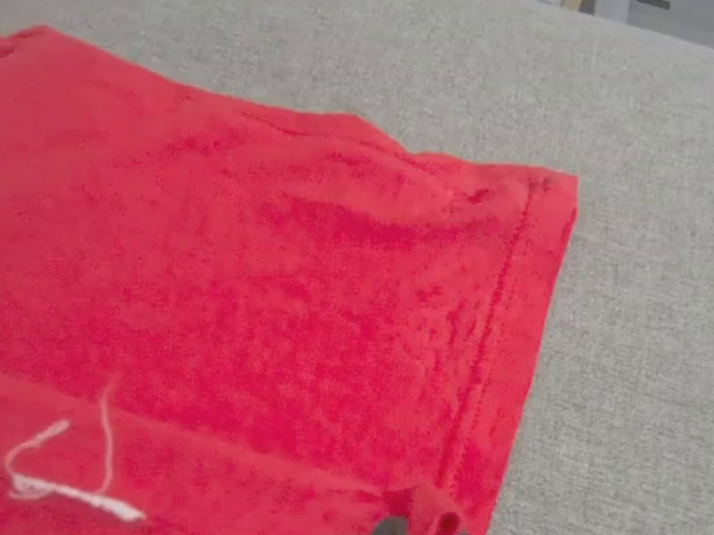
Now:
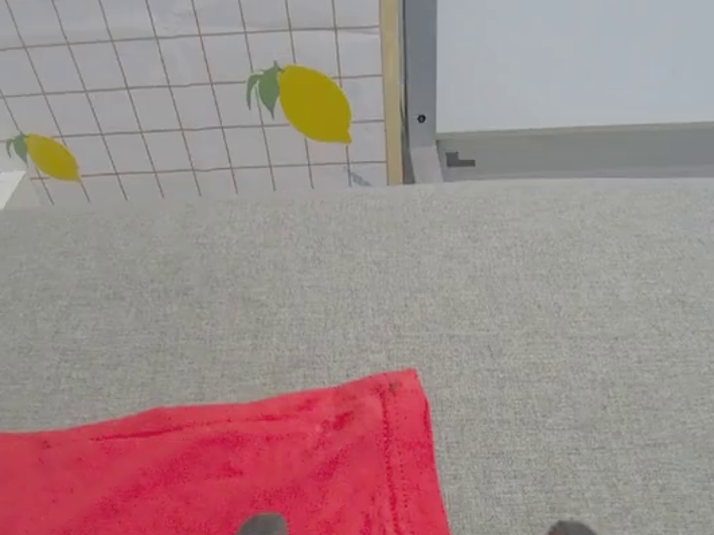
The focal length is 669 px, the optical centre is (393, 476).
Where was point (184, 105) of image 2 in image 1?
out of view
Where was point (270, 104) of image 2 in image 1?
out of view
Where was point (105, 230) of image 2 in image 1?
out of view
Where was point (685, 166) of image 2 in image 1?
out of view
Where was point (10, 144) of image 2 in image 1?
out of view
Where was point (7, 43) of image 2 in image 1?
out of view
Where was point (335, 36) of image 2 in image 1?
out of view
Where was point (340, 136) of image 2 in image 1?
out of view
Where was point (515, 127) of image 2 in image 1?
out of view
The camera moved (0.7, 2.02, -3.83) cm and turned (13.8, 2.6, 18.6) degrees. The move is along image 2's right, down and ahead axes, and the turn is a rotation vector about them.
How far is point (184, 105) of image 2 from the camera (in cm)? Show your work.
Same point in image 1: out of view, so can't triangulate
Depth ~ 76.1 cm
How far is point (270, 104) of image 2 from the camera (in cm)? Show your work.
Same point in image 1: out of view, so can't triangulate
Depth ~ 76.3 cm
